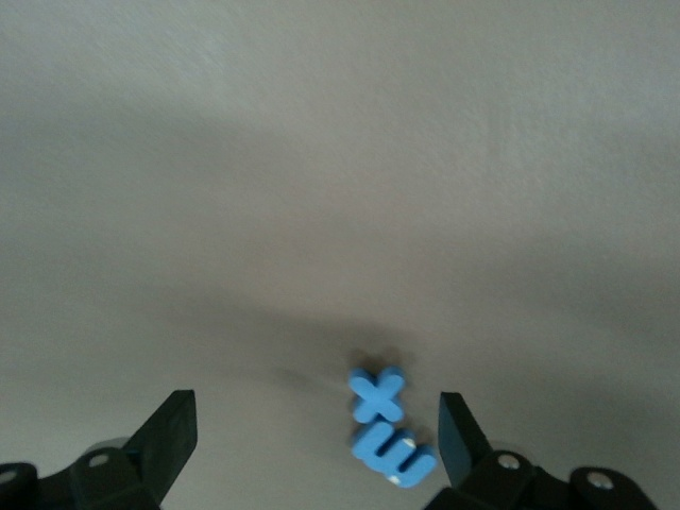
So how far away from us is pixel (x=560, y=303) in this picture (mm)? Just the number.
181

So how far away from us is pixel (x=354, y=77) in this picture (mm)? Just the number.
162

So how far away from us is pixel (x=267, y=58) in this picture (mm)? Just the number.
162

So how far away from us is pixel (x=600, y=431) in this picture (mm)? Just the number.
195

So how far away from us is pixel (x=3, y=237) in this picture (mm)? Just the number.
182

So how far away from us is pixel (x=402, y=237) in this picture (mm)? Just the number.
177

